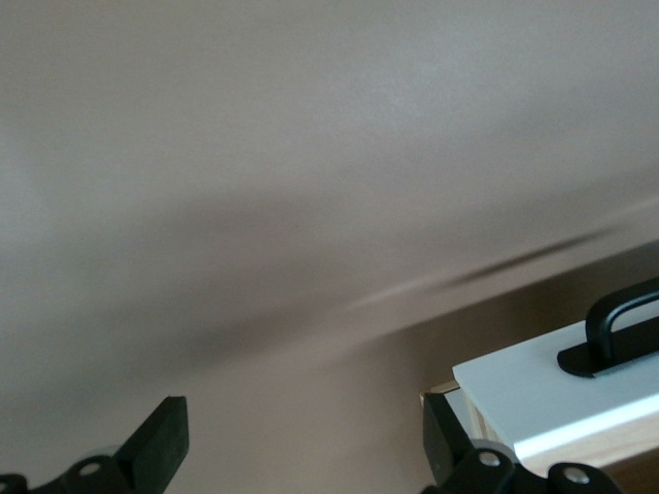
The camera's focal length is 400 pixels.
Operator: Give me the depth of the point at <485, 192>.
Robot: Approximately 35.4 centimeters.
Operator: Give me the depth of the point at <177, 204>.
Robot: Approximately 32.5 centimeters.
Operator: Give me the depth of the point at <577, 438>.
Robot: Approximately 20.6 centimeters.
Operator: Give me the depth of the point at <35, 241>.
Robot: Approximately 31.8 centimeters.
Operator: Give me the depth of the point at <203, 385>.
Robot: Approximately 36.6 centimeters.
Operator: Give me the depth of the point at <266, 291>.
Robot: Approximately 35.2 centimeters.
